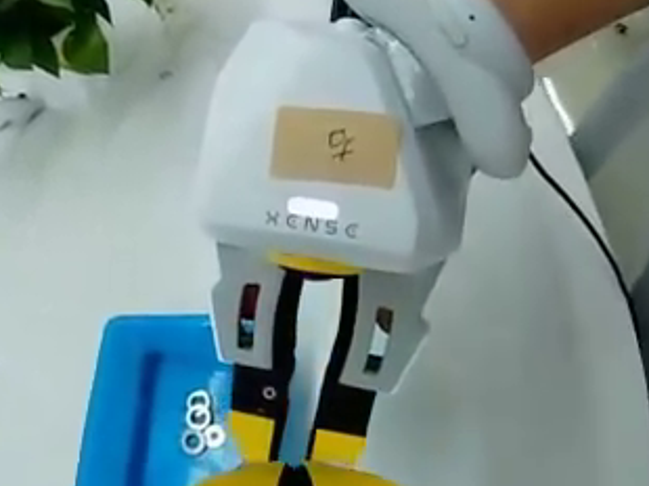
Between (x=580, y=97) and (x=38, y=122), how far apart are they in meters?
1.941

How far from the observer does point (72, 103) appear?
0.566 metres

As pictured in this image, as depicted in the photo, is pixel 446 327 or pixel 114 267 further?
pixel 114 267

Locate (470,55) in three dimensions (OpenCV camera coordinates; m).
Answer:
(0.030, -0.038, 0.081)

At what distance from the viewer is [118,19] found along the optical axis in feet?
2.415

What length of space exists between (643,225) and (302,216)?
427mm

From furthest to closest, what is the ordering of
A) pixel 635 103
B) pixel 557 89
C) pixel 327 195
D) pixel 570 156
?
pixel 557 89 → pixel 570 156 → pixel 635 103 → pixel 327 195

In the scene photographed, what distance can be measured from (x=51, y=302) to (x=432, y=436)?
1.161 feet

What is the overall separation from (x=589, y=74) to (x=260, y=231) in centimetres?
221.6

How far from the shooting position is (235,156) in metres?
0.092

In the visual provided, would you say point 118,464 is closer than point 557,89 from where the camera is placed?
Yes

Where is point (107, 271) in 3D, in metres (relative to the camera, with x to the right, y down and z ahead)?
(-0.201, 0.025, 0.376)

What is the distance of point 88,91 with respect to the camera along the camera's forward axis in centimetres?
57.8

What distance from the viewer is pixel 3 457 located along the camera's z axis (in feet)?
0.898

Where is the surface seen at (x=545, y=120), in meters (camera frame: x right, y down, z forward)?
(0.240, -0.133, 0.424)

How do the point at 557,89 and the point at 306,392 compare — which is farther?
the point at 557,89

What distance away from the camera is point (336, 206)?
0.089 metres

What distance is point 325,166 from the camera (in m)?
0.089

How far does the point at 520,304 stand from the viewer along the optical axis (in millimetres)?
312

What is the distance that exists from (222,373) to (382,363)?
17.8cm

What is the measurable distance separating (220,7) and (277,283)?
0.683m

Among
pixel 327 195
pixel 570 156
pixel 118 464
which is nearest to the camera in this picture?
pixel 327 195

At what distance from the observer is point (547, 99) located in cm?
44.4
